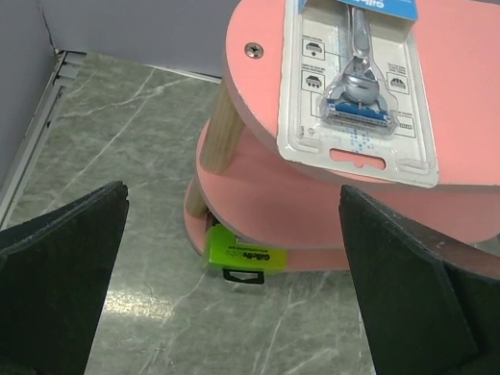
> Distance, please: fingertips to the pink board at x=489, y=62.
A: 135mm
B: 264mm
C: 1004mm
D: 515mm
B
